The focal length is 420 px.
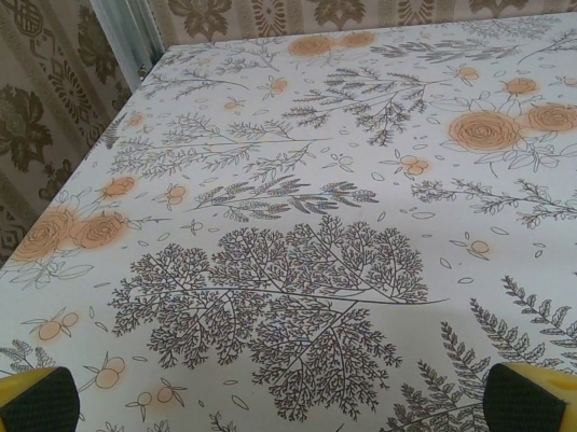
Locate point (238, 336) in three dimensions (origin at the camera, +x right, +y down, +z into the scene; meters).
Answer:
(-0.022, 0.055, 0.188)

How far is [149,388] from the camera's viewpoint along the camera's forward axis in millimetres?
176

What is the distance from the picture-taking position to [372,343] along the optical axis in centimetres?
17.7

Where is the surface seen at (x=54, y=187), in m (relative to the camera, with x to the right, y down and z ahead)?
(-0.208, -0.025, 0.364)

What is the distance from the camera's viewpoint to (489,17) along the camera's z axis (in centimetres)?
39.7

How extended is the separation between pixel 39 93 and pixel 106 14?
0.399ft

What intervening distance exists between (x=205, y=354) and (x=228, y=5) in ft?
1.22

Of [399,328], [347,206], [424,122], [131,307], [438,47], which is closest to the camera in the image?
[399,328]

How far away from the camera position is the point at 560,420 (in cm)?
7.1

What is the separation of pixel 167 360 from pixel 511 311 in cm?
15.0

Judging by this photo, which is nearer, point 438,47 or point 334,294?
point 334,294

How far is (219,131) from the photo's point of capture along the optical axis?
30.5 cm

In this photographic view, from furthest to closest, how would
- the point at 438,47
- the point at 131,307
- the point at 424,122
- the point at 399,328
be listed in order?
the point at 438,47, the point at 424,122, the point at 131,307, the point at 399,328

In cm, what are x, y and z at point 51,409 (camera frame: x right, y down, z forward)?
(-4.9, 4.0, 8.2)

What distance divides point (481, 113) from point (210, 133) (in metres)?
0.18

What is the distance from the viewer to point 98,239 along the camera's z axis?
246mm

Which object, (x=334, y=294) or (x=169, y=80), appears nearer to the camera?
(x=334, y=294)

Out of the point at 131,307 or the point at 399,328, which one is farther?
the point at 131,307

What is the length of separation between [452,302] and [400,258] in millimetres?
32

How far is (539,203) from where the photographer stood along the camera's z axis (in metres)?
0.22

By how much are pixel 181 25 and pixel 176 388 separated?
401 millimetres

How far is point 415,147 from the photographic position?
26.0cm

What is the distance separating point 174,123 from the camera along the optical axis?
0.32m
